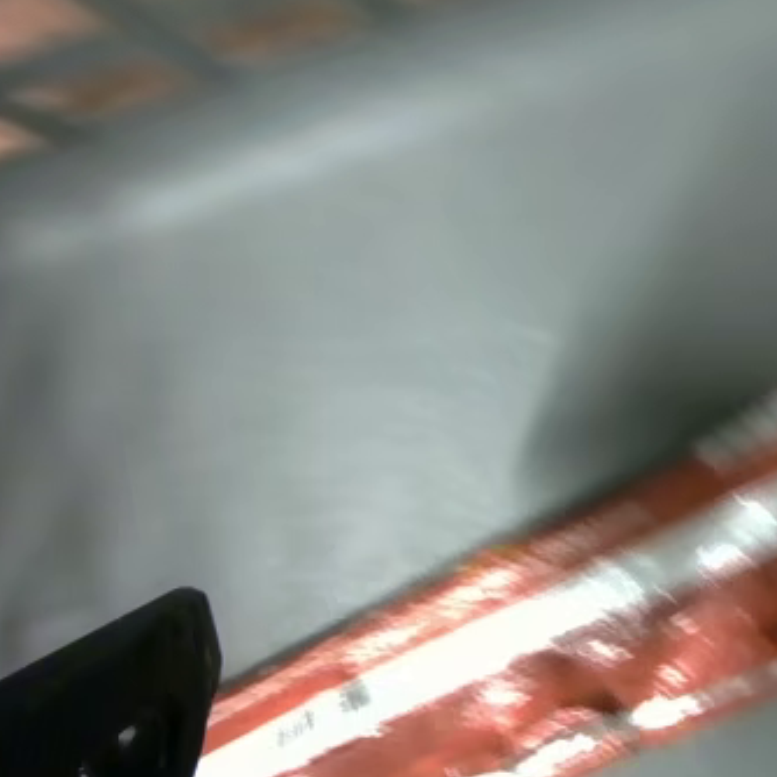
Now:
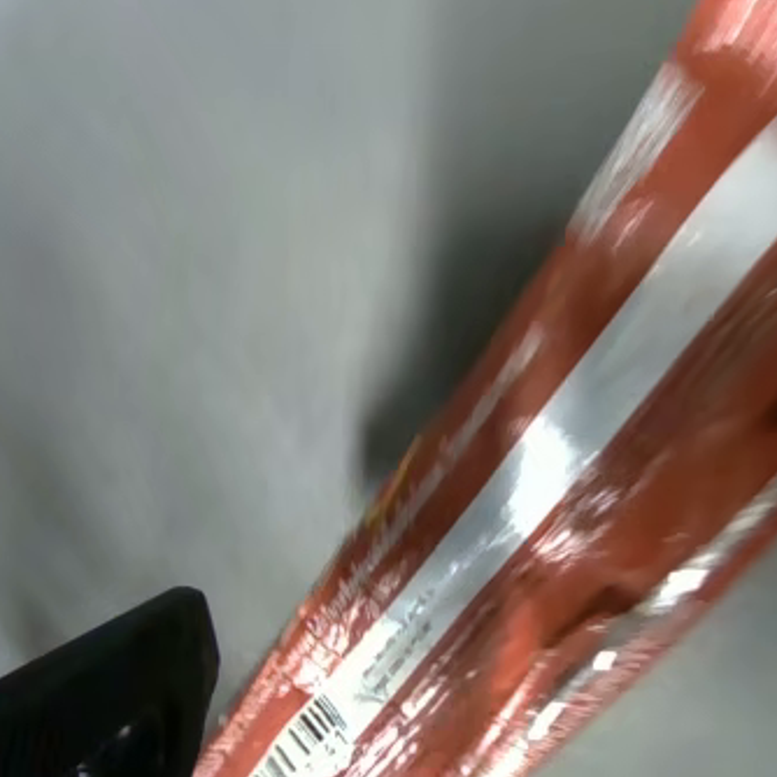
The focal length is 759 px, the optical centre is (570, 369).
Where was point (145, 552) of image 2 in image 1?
[130, 597]
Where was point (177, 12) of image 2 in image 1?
[322, 265]
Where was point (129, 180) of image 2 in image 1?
[241, 347]
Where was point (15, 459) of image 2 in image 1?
[62, 493]
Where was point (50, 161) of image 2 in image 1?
[191, 312]
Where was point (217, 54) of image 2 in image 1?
[336, 300]
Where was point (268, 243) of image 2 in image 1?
[319, 427]
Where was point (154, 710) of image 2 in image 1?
on the gripper
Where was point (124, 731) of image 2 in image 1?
on the gripper
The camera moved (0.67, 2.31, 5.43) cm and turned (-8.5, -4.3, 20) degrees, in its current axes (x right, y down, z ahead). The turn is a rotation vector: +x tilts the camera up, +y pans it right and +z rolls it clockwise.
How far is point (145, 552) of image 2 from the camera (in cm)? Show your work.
Match in image 1: (130, 597)
Lens distortion: small
Corrected for the turn = (130, 597) rotated by (8.5, 4.3, -20) degrees = (296, 590)
Disparity in x = 296 - 145 = 151 px
Pixels from centre = 296 - 570 = -274 px
Depth = (focal length × move right - pixels from centre × move ahead) / disparity = (759 × 0.67 - (-274) × 5.43) / 151 = (508.53 - (-1487.82)) / 151 = 1996.35 / 151 = 13.2 cm
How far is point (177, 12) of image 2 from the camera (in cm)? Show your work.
Match in image 1: (322, 265)
Lens distortion: small
Corrected for the turn = (322, 265) rotated by (8.5, 4.3, -20) degrees = (338, 236)
Disparity in y = 236 - 12 = 224 px
Pixels from centre = 236 - 369 = -133 px
Depth = (focal length × move down - pixels from centre × move ahead) / disparity = (759 × 2.31 - (-133) × 5.43) / 224 = (1753.29 - (-722.19)) / 224 = 2475.48 / 224 = 11.1 cm
